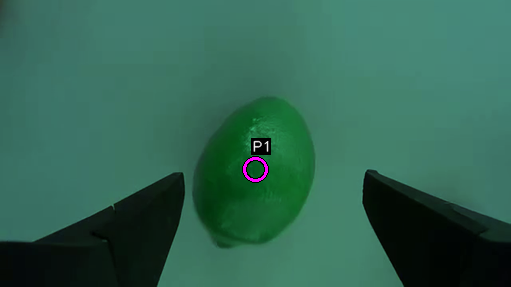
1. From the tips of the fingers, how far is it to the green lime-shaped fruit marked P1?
1.1 inches
